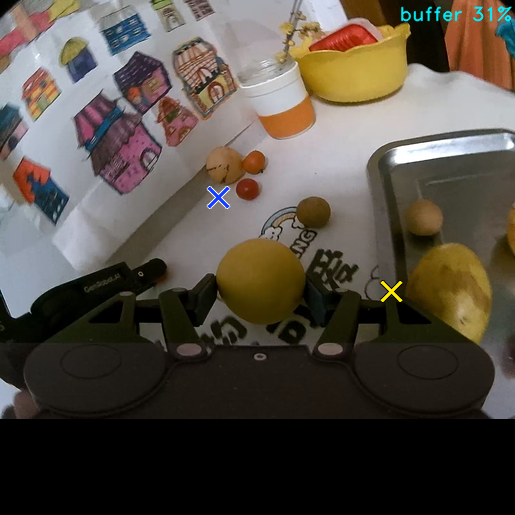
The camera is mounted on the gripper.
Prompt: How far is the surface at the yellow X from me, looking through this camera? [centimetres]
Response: 13.0 cm

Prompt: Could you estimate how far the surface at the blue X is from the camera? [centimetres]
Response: 30.2 cm

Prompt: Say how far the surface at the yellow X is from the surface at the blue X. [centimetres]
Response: 23.1 cm

